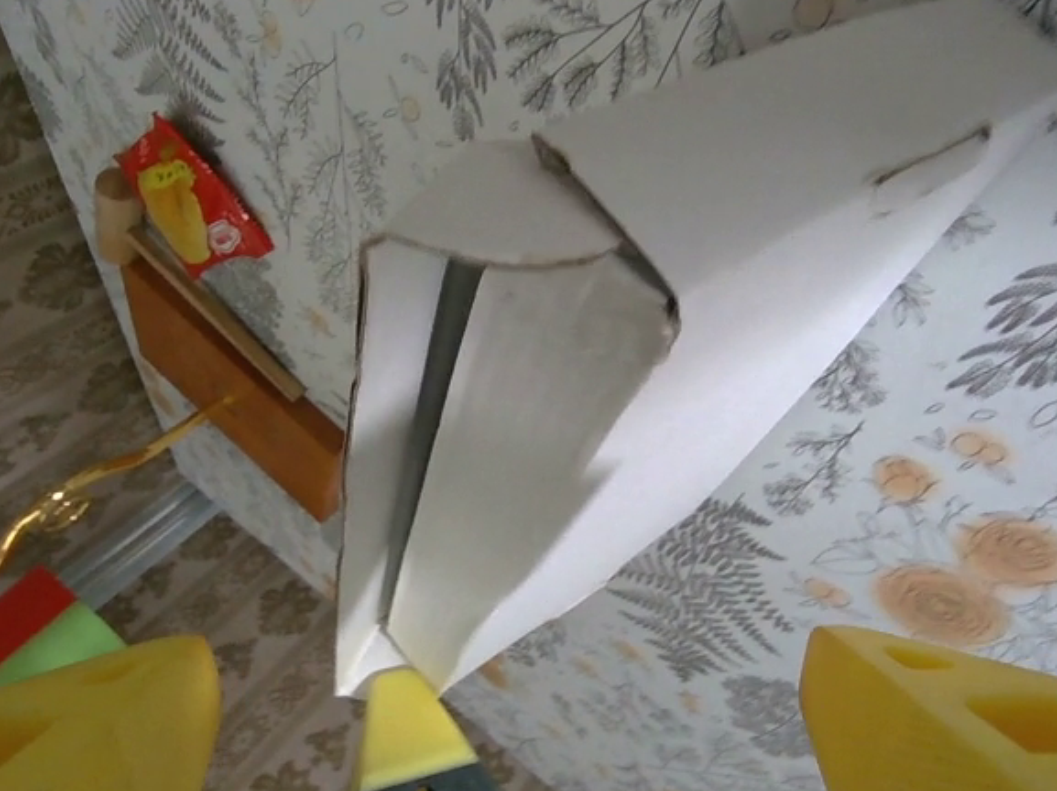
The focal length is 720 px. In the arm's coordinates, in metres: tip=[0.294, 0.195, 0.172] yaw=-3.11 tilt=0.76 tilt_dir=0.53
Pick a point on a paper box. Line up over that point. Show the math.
Paper box: at (504, 387)
Where the gripper would land: (904, 193)
Gap right in the picture ≈ -0.026 m
Gap up in the picture ≈ 0.015 m (as if seen from straight overhead; perspective puts the point's pixel below the landing spot)
Picture right, in the arm's axes = (cos(yaw), sin(yaw)) = (cos(-3.11), sin(-3.11)) = (-1.000, -0.032)
Picture up, in the arm's axes = (-sin(yaw), cos(yaw)) = (0.032, -1.000)
Move = gap right × picture right + gap up × picture up = -0.026 × (-1.000, -0.032) + 0.015 × (0.032, -1.000) = (0.026, -0.014) m
Target = tip + move = (0.294, 0.195) + (0.026, -0.014) = (0.320, 0.181) m
Length of the move = √(0.026² + (-0.014)²) = 0.030 m
Lined up before the move (within 0.02 m)? 0.030 ≥ 0.02, so no
